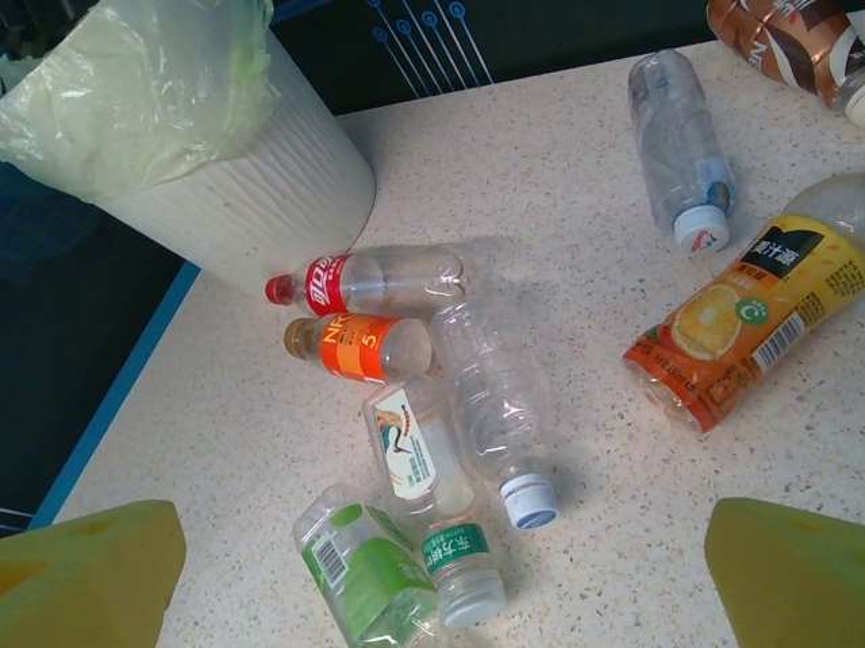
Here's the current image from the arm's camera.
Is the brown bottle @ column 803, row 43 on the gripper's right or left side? Right.
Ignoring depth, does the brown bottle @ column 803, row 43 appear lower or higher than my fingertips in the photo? Higher.
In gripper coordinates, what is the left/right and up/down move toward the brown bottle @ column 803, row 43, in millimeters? Right: 253mm, then up: 89mm.
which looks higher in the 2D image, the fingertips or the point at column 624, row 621 The fingertips.
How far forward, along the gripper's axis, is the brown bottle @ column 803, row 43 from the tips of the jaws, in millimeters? 347mm.
